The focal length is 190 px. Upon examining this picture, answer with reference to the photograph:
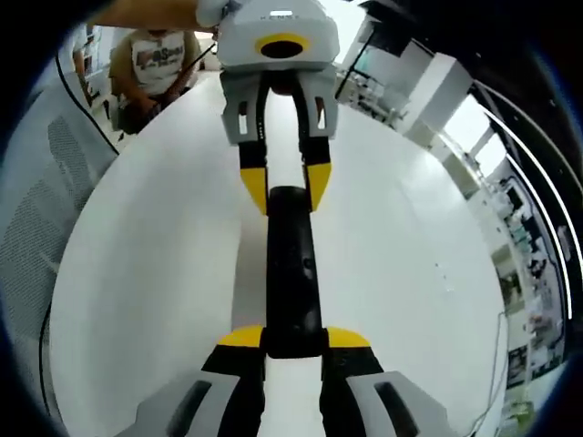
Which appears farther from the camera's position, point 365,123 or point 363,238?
point 365,123

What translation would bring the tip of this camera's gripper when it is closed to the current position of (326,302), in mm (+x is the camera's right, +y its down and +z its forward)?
(26, 20, 73)

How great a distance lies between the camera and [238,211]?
0.23 m

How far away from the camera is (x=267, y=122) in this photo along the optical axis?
0.37m

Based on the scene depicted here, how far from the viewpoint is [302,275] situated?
13.5 centimetres

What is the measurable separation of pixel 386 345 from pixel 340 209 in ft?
0.67

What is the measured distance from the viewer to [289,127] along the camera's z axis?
380 millimetres

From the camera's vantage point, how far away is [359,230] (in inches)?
10.75

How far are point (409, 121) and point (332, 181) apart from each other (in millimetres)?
3605

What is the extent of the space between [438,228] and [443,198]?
22.9cm

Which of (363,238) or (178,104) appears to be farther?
(178,104)

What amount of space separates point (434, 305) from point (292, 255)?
28.3cm

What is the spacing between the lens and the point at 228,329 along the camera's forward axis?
15.7cm

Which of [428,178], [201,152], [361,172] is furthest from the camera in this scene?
[428,178]

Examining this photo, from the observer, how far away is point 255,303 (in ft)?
0.58

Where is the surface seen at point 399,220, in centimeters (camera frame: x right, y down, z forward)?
(20.0, -2.6, 32.3)

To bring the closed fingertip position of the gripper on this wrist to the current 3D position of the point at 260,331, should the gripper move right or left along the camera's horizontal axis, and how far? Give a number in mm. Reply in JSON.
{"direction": "left", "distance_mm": 30}

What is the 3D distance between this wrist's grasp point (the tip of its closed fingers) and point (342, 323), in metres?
0.09

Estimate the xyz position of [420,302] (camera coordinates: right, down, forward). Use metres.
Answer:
(0.199, 0.107, 0.240)

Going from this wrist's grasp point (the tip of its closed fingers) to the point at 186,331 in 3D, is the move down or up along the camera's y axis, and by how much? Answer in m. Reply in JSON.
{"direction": "down", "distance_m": 0.034}

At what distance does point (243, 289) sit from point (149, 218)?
0.14 meters

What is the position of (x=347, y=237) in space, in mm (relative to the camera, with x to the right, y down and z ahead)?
(75, 4, 259)

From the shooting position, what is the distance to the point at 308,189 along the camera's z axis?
0.17 meters

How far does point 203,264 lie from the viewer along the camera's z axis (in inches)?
7.13

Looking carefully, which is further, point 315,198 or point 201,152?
point 201,152

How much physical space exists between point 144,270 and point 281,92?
222 mm

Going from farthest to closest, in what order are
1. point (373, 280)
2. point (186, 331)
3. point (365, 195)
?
point (365, 195), point (373, 280), point (186, 331)
